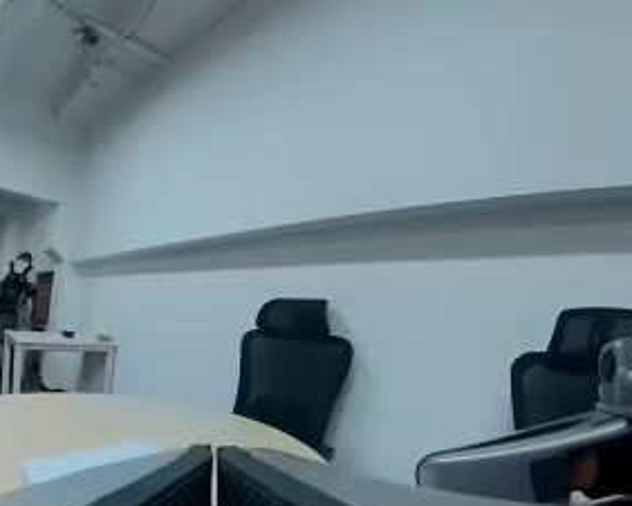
For the log: distance between the spot at pixel x=7, y=41 and the spot at pixel x=377, y=162? In meters, please. Leave out the unit.
Answer: 3.17
Quick one: the spot at pixel x=75, y=160 nearer the lens than the spot at pixel x=326, y=59?
Answer: Nope
hey which is further back, the spot at pixel x=406, y=475 or the spot at pixel x=41, y=36
Answer: spot at pixel x=41, y=36
